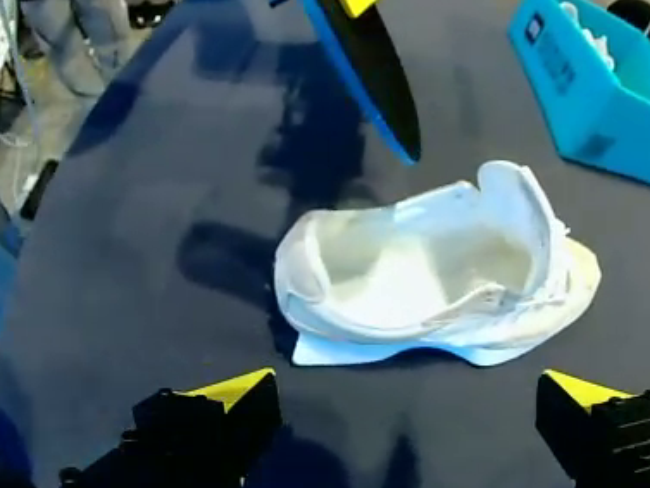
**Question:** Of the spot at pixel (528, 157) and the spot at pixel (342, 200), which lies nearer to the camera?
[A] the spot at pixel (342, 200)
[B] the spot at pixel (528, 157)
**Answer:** [A] the spot at pixel (342, 200)

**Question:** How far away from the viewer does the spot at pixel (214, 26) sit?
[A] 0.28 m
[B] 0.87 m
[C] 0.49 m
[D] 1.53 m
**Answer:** [C] 0.49 m

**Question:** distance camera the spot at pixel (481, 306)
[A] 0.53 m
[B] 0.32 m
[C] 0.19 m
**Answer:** [C] 0.19 m

